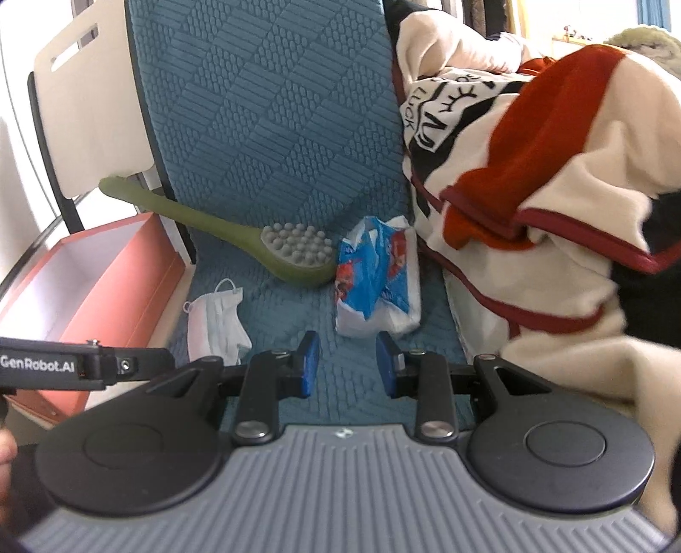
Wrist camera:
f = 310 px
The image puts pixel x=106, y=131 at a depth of 15 inches.
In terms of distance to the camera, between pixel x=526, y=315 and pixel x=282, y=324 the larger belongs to pixel x=282, y=324.
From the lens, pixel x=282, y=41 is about 13 inches away.
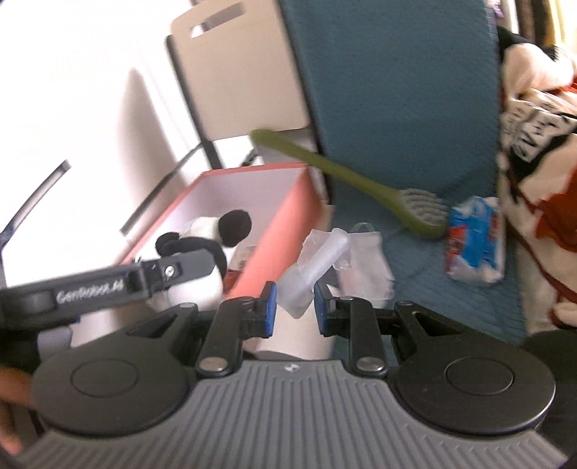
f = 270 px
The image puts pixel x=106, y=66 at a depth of 19 inches.
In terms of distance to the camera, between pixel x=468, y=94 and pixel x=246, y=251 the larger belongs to pixel x=246, y=251.
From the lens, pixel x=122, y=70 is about 21 inches away.
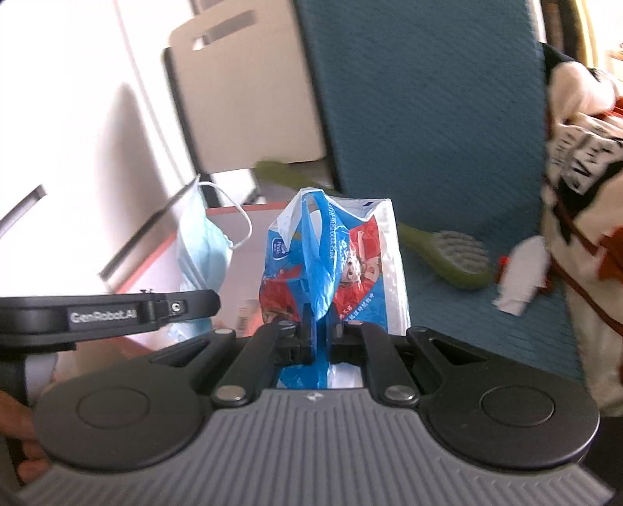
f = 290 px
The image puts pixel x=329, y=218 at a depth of 6 inches.
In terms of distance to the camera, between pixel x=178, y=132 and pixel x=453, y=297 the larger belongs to pixel x=178, y=132.
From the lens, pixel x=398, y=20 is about 12 inches away.
